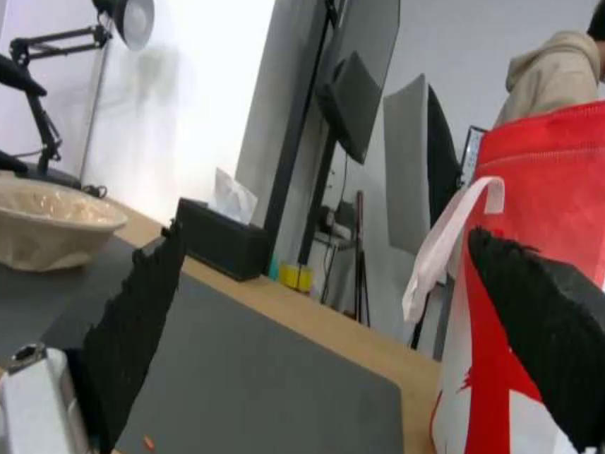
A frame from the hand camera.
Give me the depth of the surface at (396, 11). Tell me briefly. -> The distance from the camera to the surface at (396, 11) is 1590 millimeters.
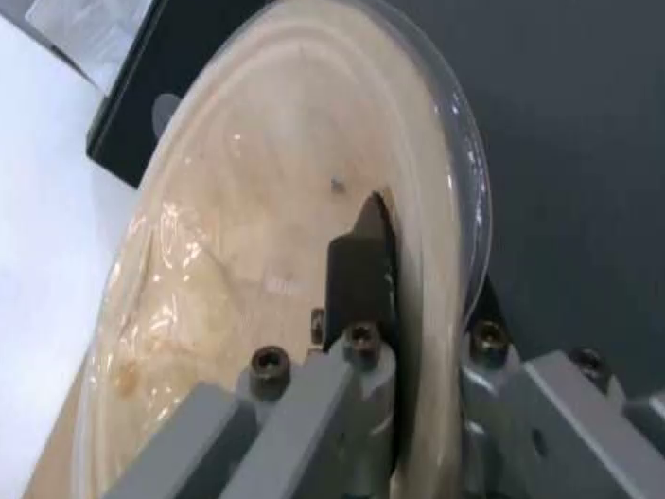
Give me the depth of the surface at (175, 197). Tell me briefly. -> The distance from the camera to the surface at (175, 197) is 207 millimeters.
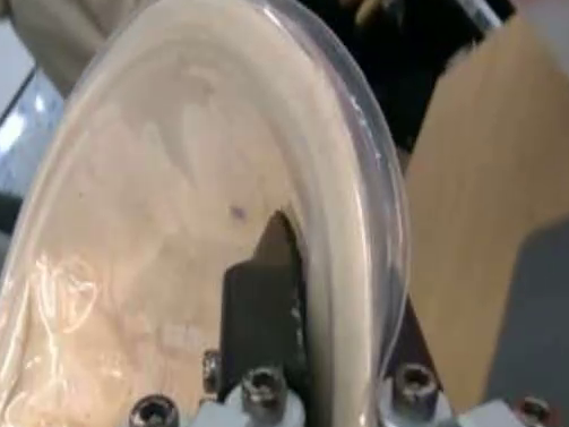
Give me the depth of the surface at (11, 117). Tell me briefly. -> The distance from the camera to the surface at (11, 117) is 2590 millimeters.
